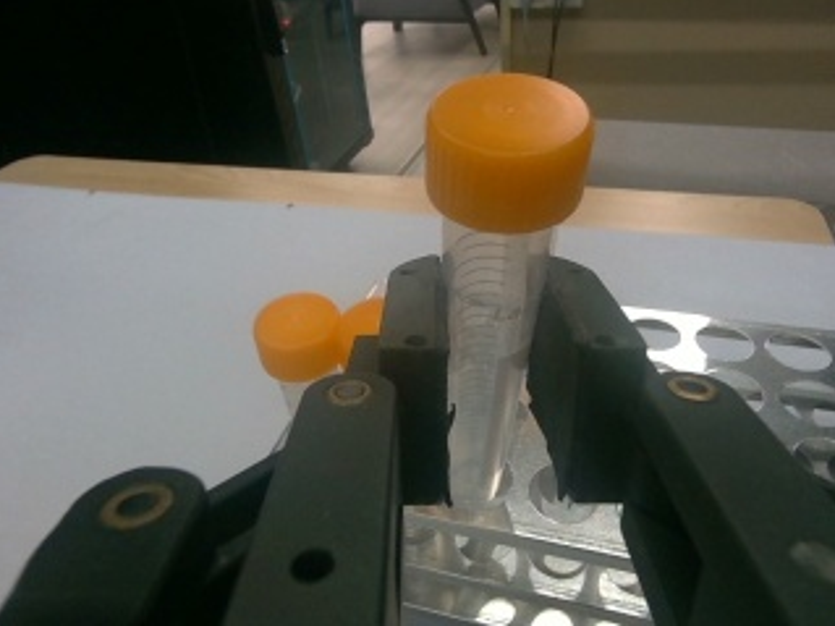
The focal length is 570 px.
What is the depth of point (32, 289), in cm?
38.7
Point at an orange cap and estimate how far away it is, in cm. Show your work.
Location: (511, 124)
Opposite edges: (429, 149), (588, 156)
Size in the image = √((588 - 429)² + (156 - 149)²) = 159 px
Physical size ≈ 1.8 cm
Depth = focal length × physical size / size in the image = 570 × 1.8 / 159 = 6.5 cm
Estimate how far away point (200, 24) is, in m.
1.352
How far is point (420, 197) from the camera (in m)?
0.488
